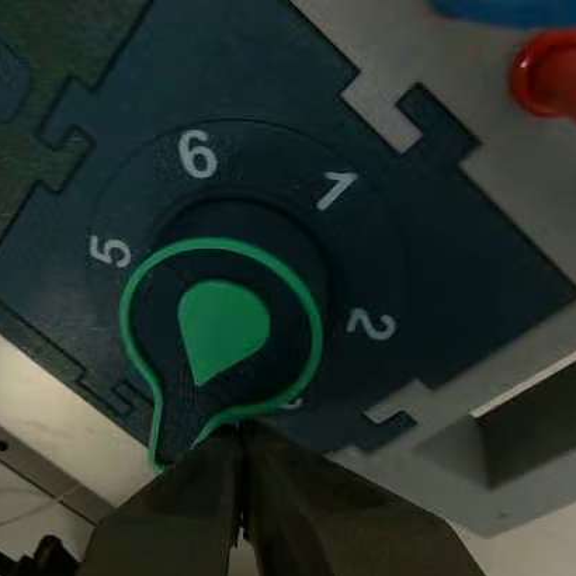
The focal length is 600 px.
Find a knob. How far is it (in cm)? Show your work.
Pixel: (222, 337)
Edges: (198, 205), (252, 416)
Size in pixels = √((252 − 198)² + (416 − 205)²) = 218 px
Actual size ≈ 4.6 cm
Depth = focal length × actual size / size in pixels = 600 × 4.6 / 218 = 12.7 cm
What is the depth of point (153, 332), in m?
0.123
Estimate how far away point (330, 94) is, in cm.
10.9
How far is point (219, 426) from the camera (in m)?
0.131
